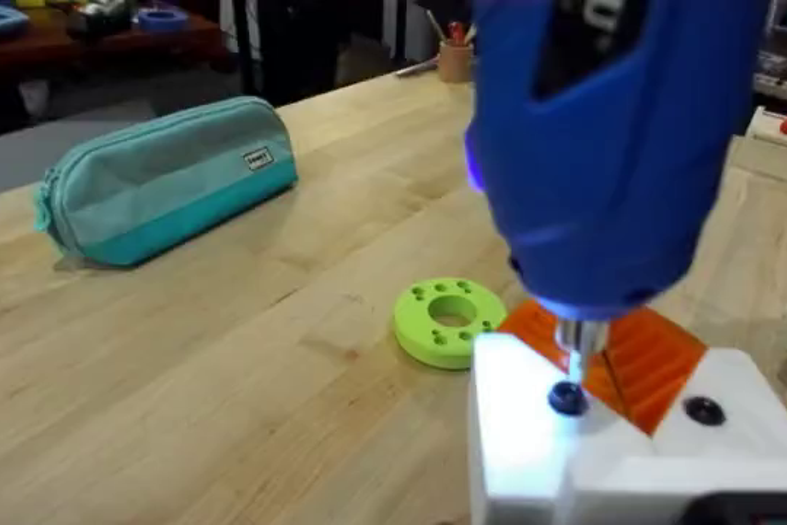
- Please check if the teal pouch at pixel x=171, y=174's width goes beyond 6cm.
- Yes.
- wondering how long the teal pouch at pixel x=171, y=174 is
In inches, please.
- Roughly 8.5in.
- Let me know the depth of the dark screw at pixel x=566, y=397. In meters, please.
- Roughly 0.094m.
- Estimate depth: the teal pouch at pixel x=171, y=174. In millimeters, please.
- Roughly 434mm.
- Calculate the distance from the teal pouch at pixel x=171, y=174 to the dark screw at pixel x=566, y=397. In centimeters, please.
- Roughly 43.3cm.
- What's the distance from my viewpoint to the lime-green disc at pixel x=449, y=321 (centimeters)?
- Roughly 41.3cm.
